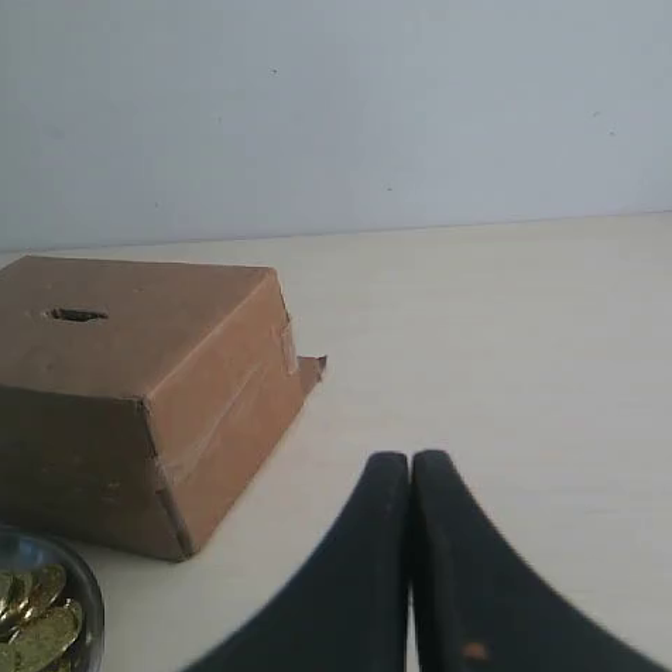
You're looking through the wrist camera. How would you move to aim straight at the plate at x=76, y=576? 15.5 cm left and 16.4 cm down
How far must the jaws travel forward to reach the level of the box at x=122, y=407? around 17.7 cm
How far forward until the jaws are level with the plate? around 17.3 cm
lateral offset of the box from the gripper fingers? 12.4 cm left
